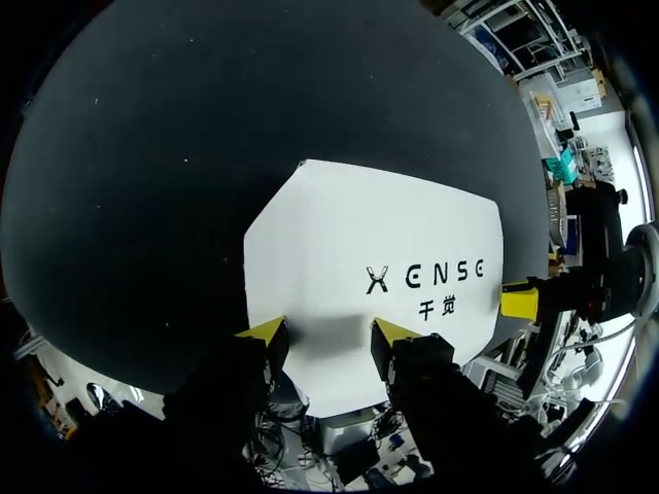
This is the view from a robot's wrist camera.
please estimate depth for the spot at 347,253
Approx. 10.9 centimeters

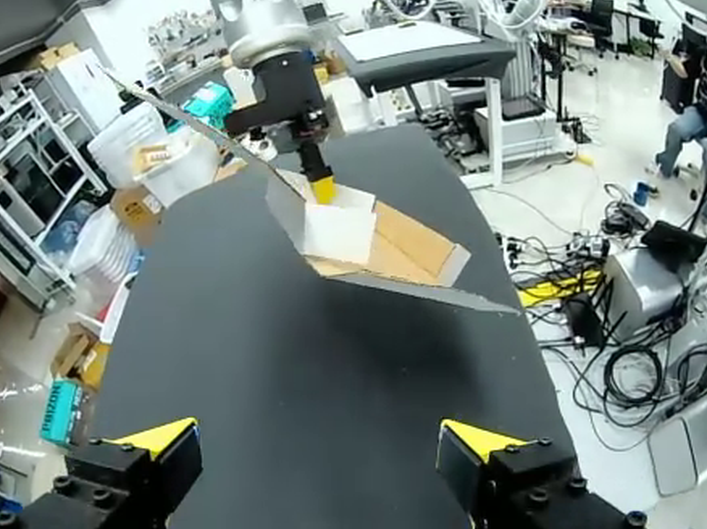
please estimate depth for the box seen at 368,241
Approx. 22.5 centimeters

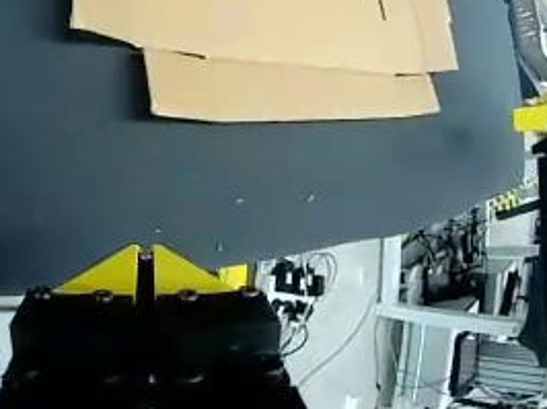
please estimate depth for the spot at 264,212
Approx. 25.6 centimeters

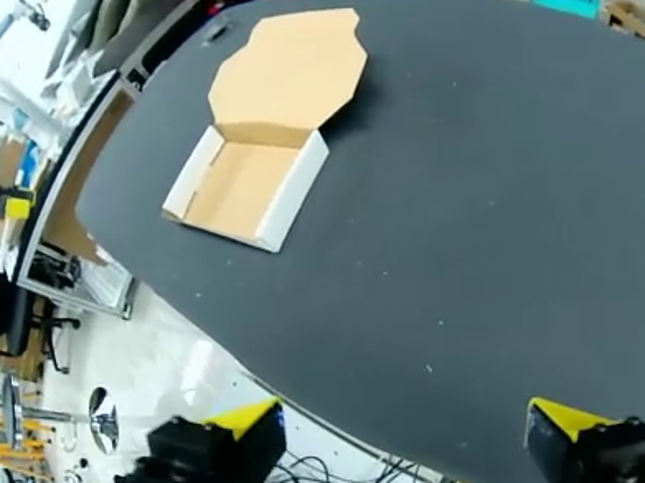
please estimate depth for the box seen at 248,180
Approx. 45.8 centimeters

